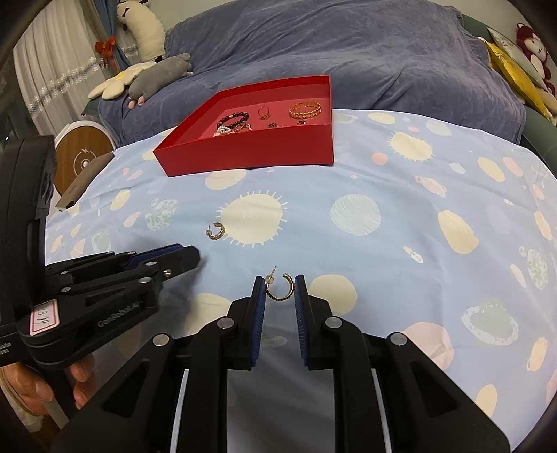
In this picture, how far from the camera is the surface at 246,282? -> ~16.2 cm
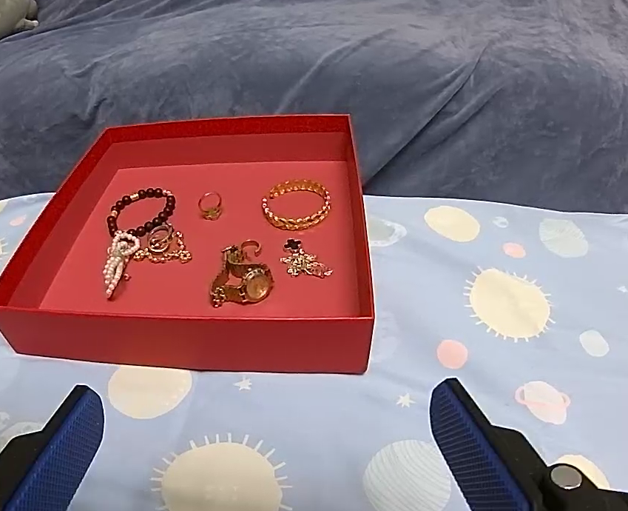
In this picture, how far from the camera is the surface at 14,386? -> ~24.0 cm
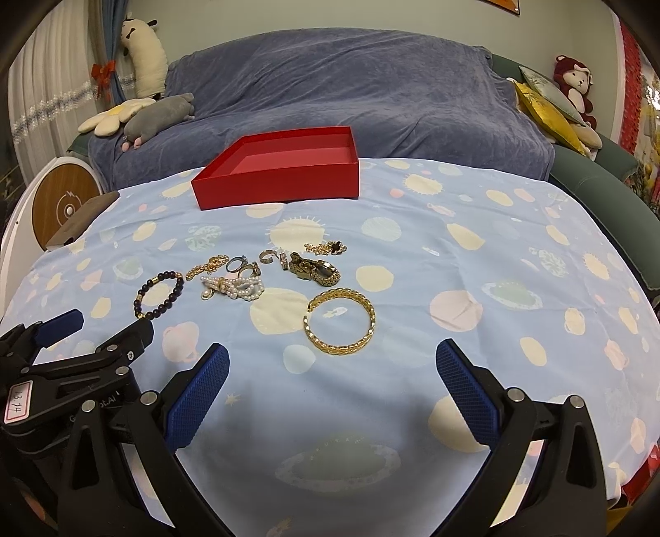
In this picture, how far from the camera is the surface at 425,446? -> ~12.2 cm
